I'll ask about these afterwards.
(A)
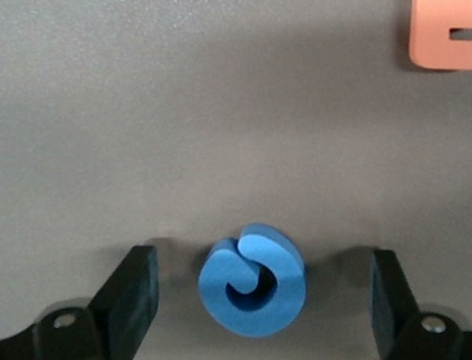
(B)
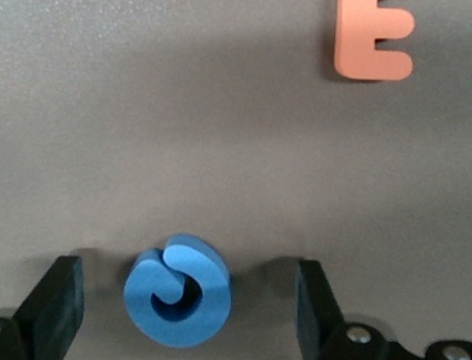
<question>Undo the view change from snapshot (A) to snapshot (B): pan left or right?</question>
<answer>Left.</answer>
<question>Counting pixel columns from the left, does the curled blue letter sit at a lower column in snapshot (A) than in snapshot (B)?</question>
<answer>No.</answer>
